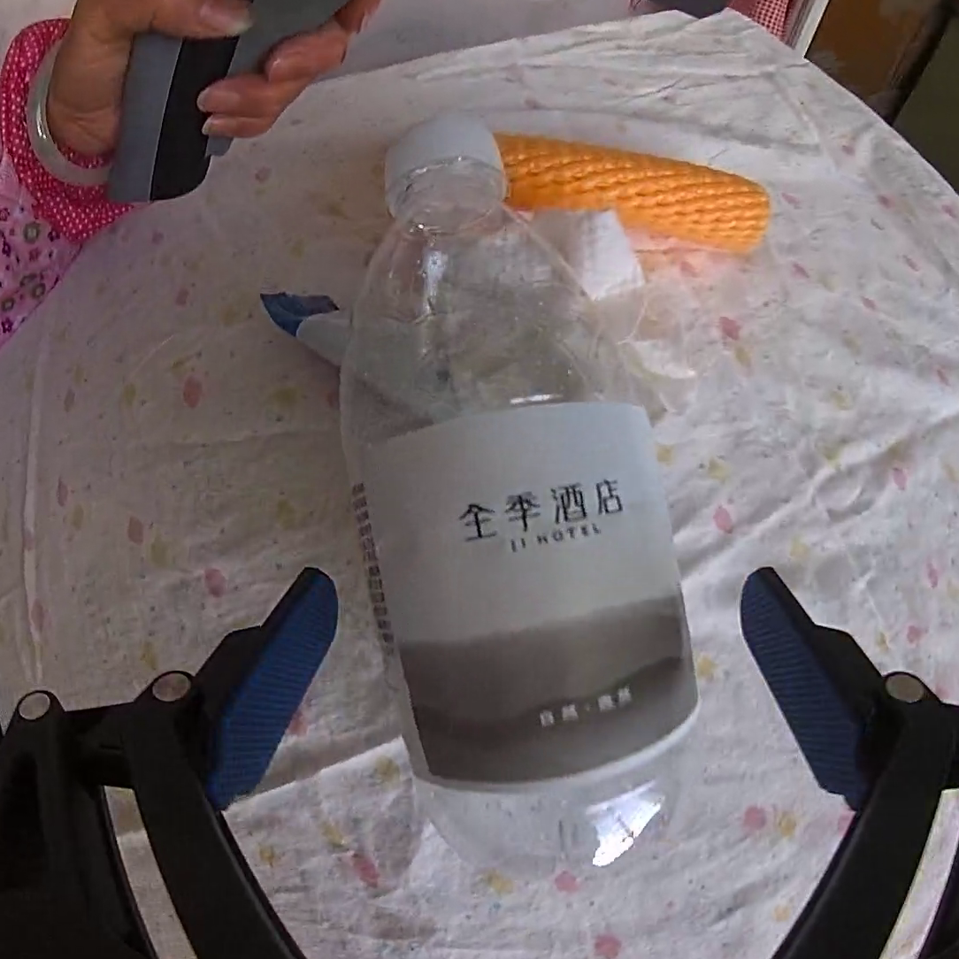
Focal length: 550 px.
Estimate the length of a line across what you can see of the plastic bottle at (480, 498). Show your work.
Real size: about 6.0 cm
Edges: (358, 520), (656, 467)
Size in the image = sqrt((656 - 358)^2 + (520 - 467)^2) = 303 px
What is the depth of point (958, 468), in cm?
18.5
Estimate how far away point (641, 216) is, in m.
0.185
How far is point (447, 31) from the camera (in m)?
0.721
